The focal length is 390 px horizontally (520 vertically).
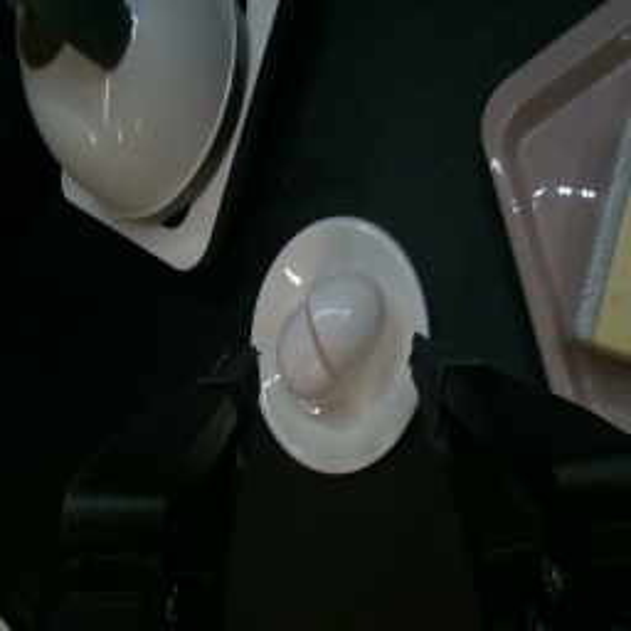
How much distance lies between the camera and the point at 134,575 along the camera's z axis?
69 mm

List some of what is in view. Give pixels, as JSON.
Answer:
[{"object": "white saucer", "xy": [333, 346]}]

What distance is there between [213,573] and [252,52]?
206 mm

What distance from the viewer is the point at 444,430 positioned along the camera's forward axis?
0.12m

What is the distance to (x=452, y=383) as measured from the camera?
111mm

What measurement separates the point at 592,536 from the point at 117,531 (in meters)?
0.09

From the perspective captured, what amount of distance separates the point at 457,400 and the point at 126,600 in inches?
3.39

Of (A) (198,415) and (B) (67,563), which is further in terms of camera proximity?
(A) (198,415)

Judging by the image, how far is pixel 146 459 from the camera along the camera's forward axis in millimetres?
78

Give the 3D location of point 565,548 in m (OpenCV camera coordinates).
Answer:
(0.045, 0.032, 0.069)

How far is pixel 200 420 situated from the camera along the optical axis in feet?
0.30

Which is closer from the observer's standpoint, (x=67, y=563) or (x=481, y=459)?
(x=67, y=563)

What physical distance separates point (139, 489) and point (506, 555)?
0.09 meters

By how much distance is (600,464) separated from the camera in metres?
0.07

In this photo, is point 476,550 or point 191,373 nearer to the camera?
point 476,550

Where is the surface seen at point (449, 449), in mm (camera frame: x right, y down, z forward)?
(40, 31, 118)

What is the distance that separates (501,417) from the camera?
0.285 feet

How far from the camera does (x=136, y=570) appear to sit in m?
0.07
